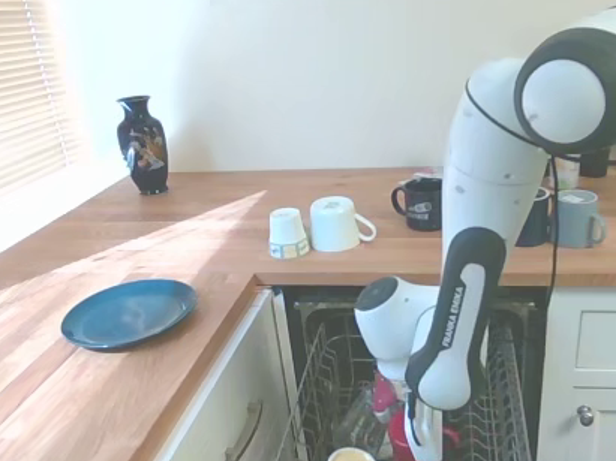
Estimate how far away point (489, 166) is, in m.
0.631
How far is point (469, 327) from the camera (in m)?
0.687
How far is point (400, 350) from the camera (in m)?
0.817
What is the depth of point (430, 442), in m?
0.830
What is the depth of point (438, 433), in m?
0.876
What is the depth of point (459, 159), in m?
0.663
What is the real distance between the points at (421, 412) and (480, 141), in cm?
41.3
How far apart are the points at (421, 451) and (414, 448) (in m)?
0.011
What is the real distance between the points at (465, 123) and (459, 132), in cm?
1.6
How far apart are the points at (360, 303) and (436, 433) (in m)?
0.232
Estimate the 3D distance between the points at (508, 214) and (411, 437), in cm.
36.5
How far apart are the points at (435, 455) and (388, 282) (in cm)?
25.6
